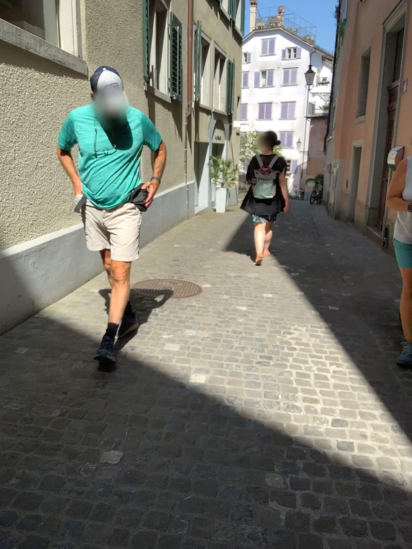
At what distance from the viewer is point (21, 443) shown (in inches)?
80.7

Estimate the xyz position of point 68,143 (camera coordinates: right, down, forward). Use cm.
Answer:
(-88, -83, 294)

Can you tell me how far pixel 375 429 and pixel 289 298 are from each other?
2.11 metres

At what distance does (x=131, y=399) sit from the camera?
8.17ft

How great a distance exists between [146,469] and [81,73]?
3.67 metres

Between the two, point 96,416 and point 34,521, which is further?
point 96,416

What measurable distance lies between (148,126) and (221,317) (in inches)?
64.4

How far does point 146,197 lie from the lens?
3010 mm

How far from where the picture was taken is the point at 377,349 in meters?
3.33

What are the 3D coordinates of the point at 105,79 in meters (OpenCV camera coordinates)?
(-0.58, -1.11, 2.63)

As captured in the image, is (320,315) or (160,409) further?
(320,315)

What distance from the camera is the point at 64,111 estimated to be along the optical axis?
13.0 feet

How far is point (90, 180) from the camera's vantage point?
2830 mm

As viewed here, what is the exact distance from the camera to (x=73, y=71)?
4.13 m

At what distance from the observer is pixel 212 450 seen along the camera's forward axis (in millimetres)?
2096

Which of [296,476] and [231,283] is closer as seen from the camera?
[296,476]

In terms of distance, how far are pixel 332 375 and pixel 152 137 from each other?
6.26 ft

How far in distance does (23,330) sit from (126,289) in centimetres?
81

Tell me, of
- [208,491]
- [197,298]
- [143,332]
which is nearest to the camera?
[208,491]

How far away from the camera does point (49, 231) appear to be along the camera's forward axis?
3.83 metres

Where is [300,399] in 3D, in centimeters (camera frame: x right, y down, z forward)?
(53, 71, 259)

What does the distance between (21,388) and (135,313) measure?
1327 millimetres

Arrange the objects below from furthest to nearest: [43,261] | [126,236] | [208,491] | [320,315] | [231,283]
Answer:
[231,283] > [320,315] > [43,261] > [126,236] > [208,491]
